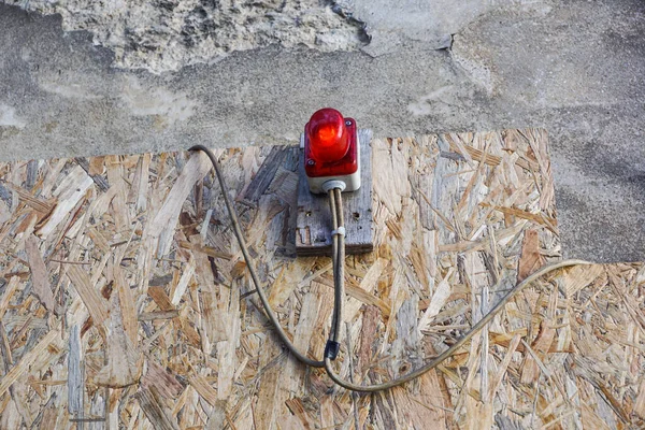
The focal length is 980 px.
* **camera-to-red construction lamp distance (feet):** 4.9
* **camera-to-gray wood board distance (feet):** 5.1
* **the white plastic lamp base depth (feet):** 5.0
* **depth of the spot at pixel <258, 355> (feet):** 4.9
* **sensor-to-spot at pixel <597, 316> distance (feet):** 4.9
* **point-to-point distance the white plastic lamp base at <344, 178>–the gray wood board at <352, 210> (feet):** 0.2
